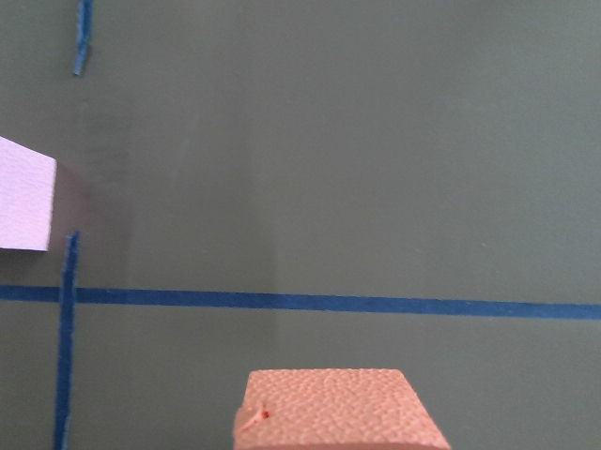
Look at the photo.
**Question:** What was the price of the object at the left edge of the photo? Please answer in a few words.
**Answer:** The photo cannot tell.

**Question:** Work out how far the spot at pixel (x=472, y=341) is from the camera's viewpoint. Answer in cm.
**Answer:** Around 27.1 cm.

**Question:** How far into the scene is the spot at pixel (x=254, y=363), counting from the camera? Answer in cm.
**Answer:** Around 26.9 cm.

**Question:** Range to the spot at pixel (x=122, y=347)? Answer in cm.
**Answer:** Around 26.8 cm.

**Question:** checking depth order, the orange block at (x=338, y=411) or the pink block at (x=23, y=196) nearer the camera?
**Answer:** The orange block.

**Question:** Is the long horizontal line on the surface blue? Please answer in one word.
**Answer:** Yes

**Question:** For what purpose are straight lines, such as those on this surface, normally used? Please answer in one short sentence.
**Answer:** Such lines are normally used to mark out boundaries or positions on a surface.

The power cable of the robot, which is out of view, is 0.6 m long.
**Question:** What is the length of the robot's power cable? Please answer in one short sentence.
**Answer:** The robot's power cable is 0.6 m long.

